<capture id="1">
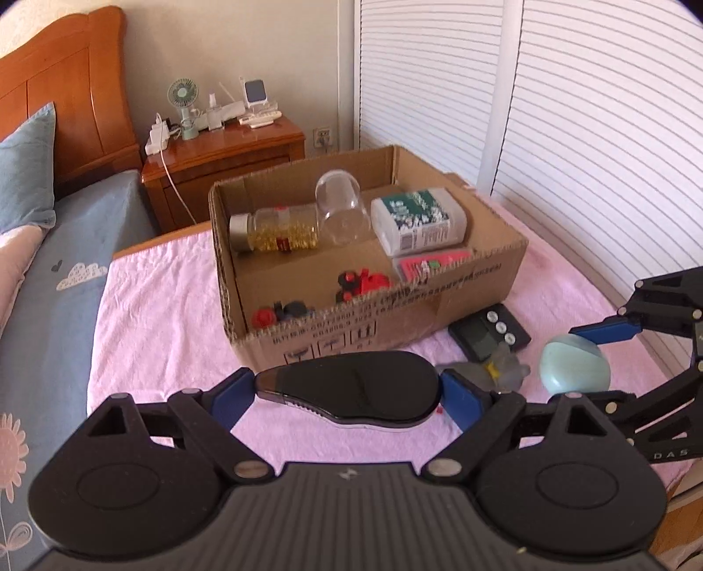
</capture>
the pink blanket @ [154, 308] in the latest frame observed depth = 30.8 centimeters.
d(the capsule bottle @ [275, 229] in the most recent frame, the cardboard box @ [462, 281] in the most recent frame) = 18.6 centimeters.
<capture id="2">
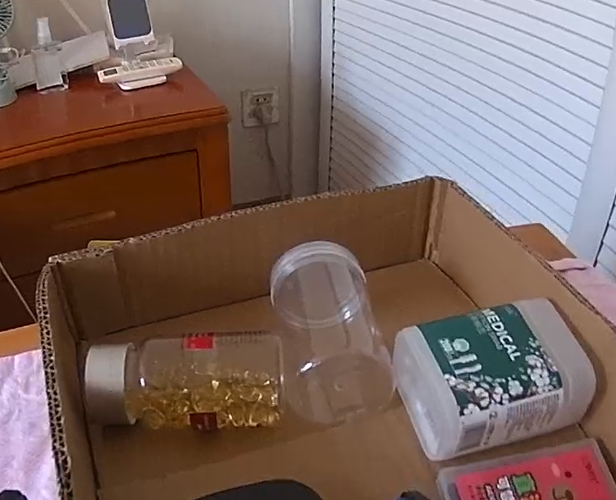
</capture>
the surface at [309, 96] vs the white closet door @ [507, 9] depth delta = 58.9 centimeters.
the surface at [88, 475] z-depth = 24.2 centimeters.
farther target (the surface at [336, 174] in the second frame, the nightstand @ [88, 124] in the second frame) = The surface at [336, 174] in the second frame.
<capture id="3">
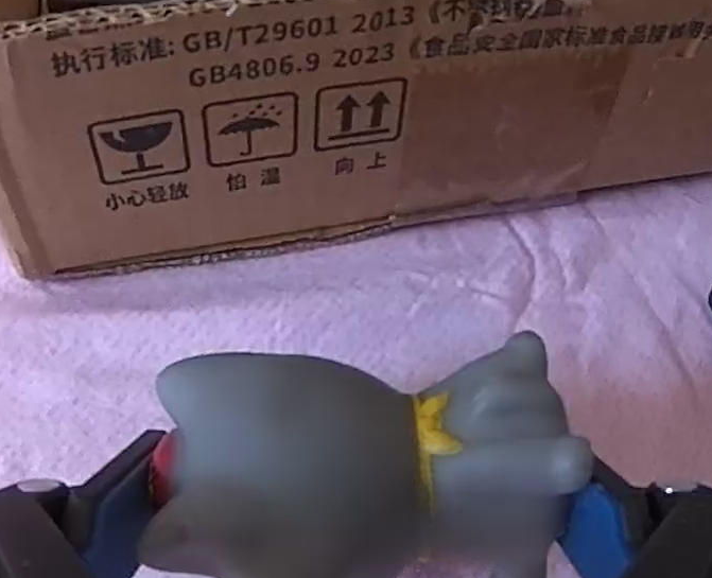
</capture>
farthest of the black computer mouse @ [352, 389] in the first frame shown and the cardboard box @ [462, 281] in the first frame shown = The cardboard box.
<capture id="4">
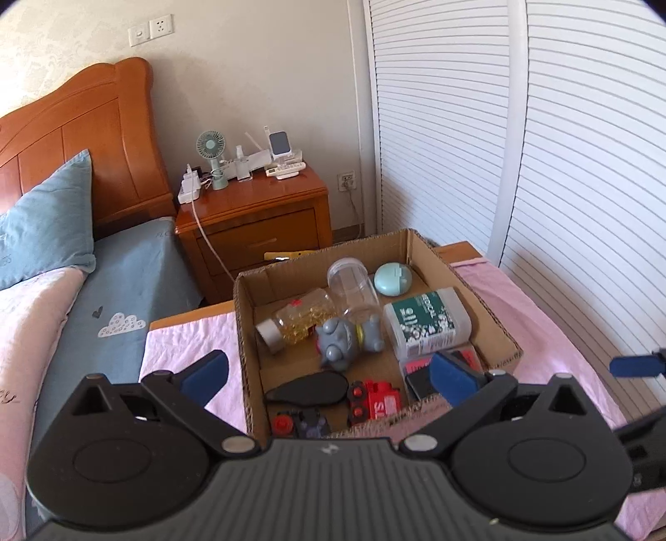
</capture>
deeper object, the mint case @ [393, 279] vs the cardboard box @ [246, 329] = The mint case.
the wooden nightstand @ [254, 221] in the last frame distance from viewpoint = 89.1 centimeters.
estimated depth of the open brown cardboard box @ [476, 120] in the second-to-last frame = 18.1 centimeters.
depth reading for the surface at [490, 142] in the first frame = 61.1 centimeters.
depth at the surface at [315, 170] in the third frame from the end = 144.5 centimeters.
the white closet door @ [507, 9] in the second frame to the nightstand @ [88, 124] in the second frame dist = 59.2 centimeters.
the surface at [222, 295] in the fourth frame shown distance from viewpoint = 100.5 centimeters.
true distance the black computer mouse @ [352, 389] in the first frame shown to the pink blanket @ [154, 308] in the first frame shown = 27.4 centimeters.
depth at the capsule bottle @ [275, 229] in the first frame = 31.8 centimeters.
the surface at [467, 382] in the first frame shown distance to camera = 12.1 centimeters.
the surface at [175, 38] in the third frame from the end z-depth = 116.7 centimeters.
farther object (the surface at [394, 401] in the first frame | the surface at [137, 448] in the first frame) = The surface at [394, 401] in the first frame.
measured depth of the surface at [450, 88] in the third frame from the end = 91.8 centimeters.
